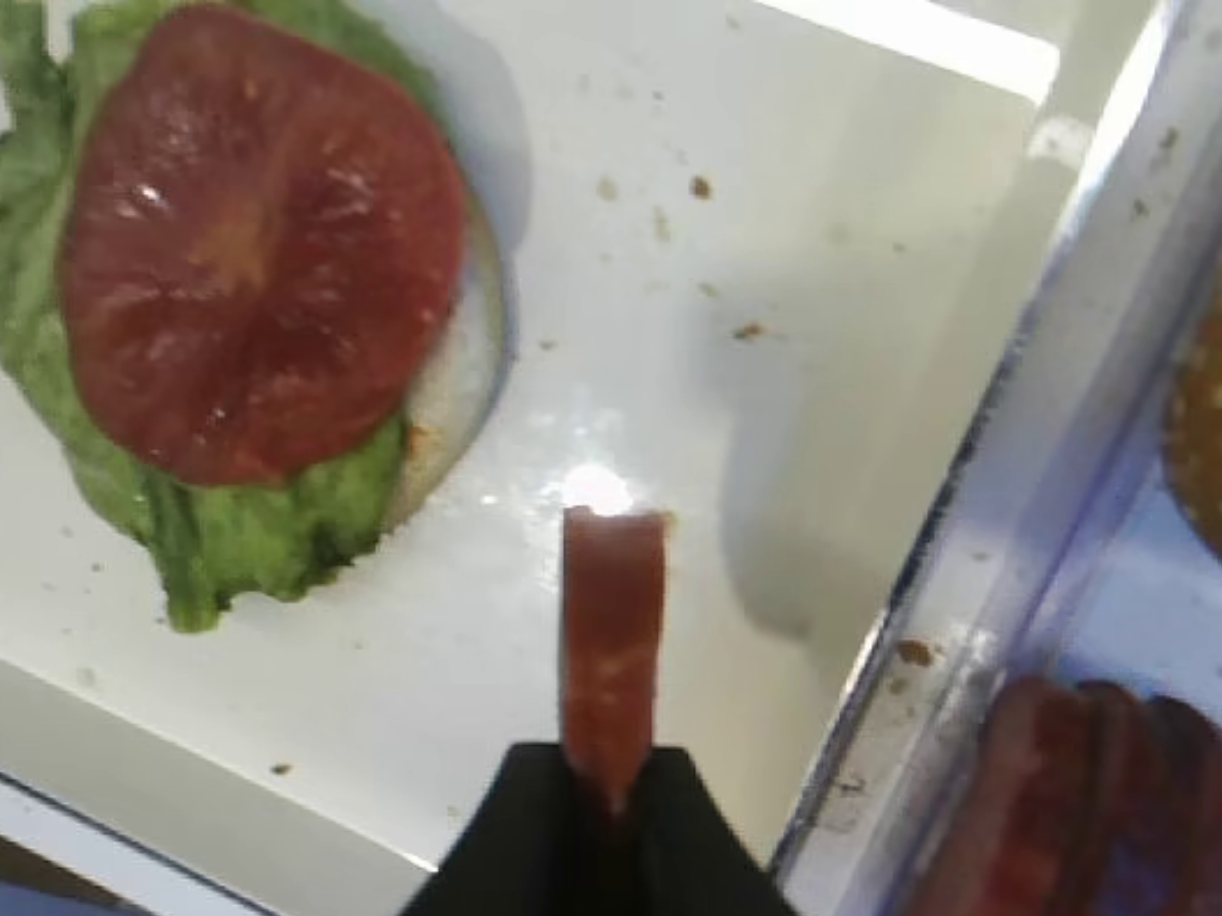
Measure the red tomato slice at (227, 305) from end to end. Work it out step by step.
Physical span ≈ 7.9 cm
Opposite edges: (151, 459), (349, 63)
Span in the image = √((349 - 151)² + (459 - 63)²) = 443 px
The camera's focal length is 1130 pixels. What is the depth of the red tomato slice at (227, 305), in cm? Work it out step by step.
Distance = focal length × physical span / span in the image = 1130 × 7.9 / 443 = 20.2 cm
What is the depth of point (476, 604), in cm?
23.5
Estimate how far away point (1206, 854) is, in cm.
15.9
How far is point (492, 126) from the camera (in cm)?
20.9
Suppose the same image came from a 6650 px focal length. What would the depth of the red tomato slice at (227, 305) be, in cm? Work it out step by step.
Distance = focal length × physical span / span in the image = 6650 × 7.9 / 443 = 118.6 cm
